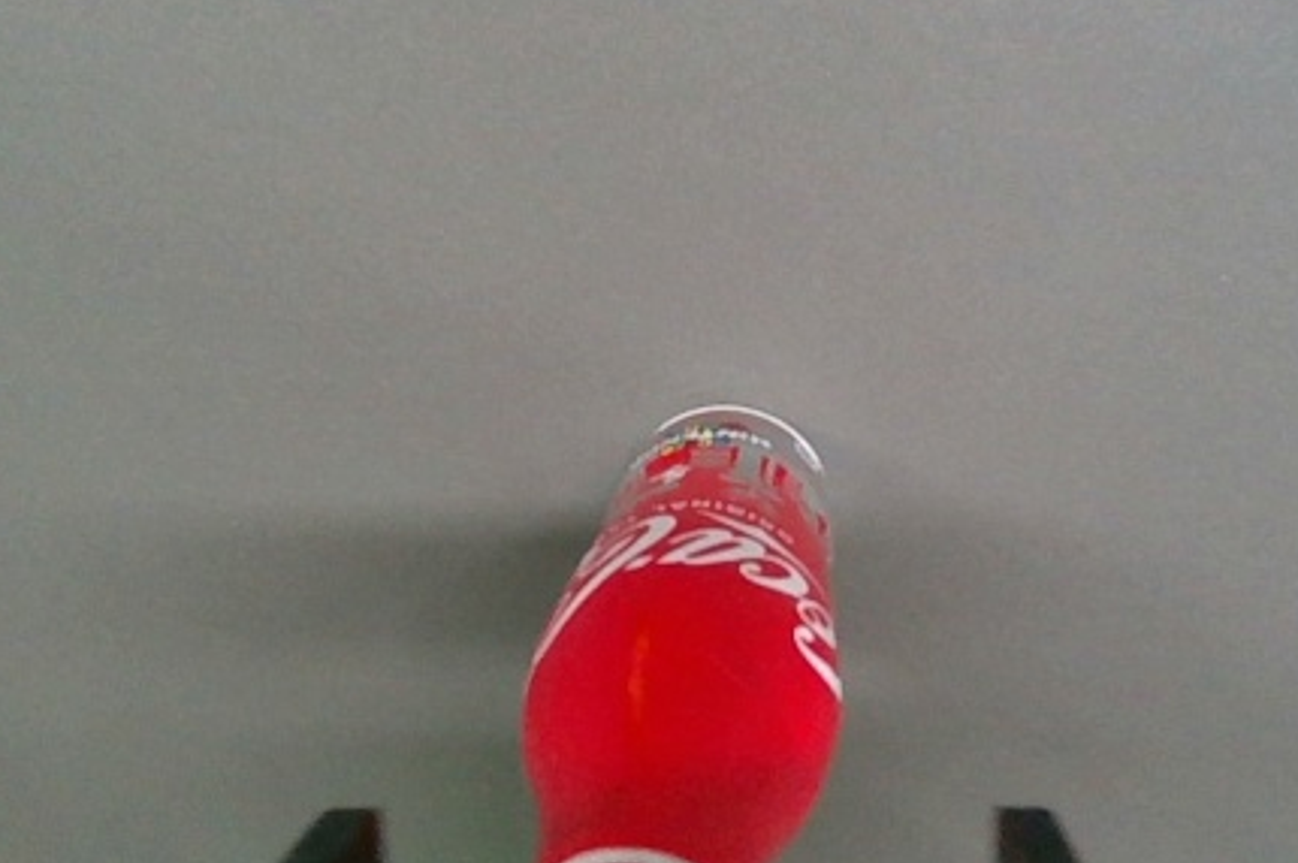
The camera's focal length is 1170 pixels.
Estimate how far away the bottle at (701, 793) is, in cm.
15.5
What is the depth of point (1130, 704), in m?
0.308
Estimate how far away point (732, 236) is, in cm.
27.8
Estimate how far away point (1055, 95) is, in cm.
26.9
